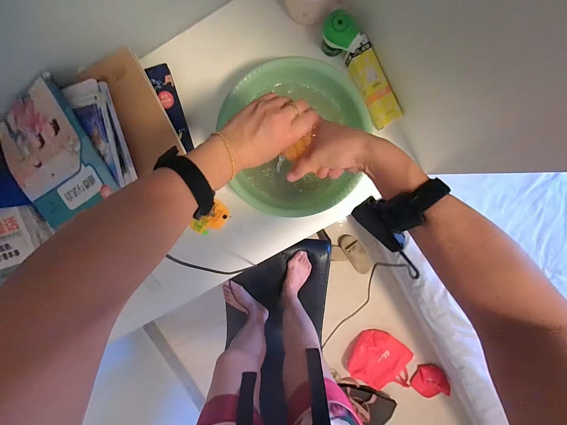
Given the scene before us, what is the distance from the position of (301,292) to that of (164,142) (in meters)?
0.72

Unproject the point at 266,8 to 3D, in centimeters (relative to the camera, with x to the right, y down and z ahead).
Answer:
(-3.5, -41.8, 50.5)

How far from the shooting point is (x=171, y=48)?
0.51 metres

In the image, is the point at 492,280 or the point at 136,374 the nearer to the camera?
the point at 492,280

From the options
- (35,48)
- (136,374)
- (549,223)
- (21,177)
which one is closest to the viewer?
(35,48)

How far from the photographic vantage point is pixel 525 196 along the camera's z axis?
0.85m

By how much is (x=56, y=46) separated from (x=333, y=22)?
0.51 meters

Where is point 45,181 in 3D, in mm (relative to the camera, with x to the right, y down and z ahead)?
(-463, -60, 480)

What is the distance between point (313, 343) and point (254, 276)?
0.35m

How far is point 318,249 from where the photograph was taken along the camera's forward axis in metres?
0.96

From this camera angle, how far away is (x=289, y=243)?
596 millimetres

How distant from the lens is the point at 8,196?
1.745 ft

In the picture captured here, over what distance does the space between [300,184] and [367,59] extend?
0.914ft

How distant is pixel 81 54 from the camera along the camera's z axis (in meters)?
0.48

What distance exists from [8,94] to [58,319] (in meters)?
0.58

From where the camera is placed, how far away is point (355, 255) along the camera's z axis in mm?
1299

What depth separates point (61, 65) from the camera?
1.528 ft

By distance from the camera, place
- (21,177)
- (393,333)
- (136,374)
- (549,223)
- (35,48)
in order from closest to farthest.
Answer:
1. (35,48)
2. (21,177)
3. (549,223)
4. (136,374)
5. (393,333)

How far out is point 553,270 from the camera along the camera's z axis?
911mm

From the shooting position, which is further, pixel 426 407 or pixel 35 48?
pixel 426 407

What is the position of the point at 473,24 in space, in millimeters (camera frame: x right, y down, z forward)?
(315, -312, 409)

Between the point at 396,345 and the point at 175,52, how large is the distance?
163.9 centimetres

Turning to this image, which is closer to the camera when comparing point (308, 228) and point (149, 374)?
point (308, 228)
